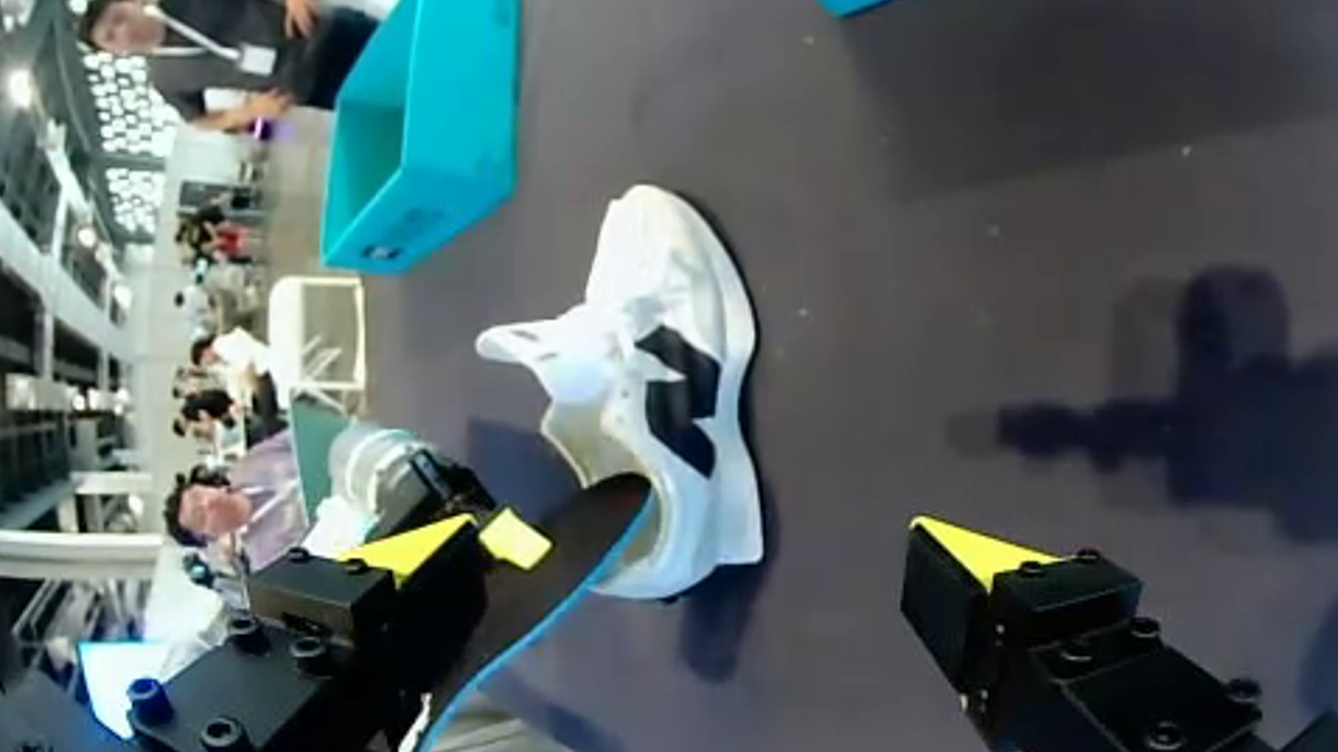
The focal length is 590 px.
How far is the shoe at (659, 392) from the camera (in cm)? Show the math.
True size: about 15.1 cm
Endpoints: (553, 445), (756, 344)
Apparent size = sqrt((756 - 553)^2 + (445 - 344)^2) = 227 px
Depth = focal length * true size / apparent size = 590 * 15.1 / 227 = 39.2 cm
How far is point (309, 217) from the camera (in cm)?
473.4
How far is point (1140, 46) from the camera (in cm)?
23.4
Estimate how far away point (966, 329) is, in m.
0.309
